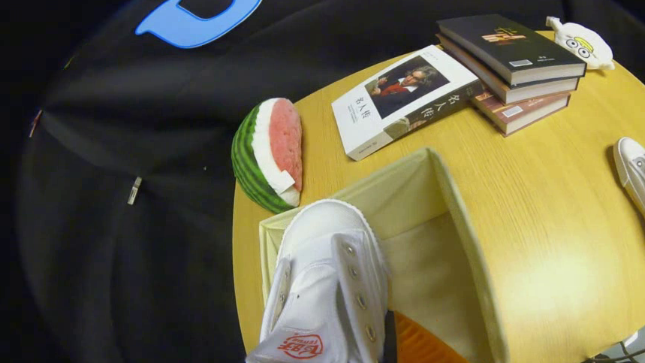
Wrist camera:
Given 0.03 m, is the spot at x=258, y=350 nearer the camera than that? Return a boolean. false
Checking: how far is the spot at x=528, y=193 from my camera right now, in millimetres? 254 mm
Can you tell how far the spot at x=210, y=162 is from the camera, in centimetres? 85 cm
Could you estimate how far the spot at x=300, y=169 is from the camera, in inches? 19 in
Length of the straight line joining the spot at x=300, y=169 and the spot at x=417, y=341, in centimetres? 43 cm
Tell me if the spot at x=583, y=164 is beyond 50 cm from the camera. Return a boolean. false
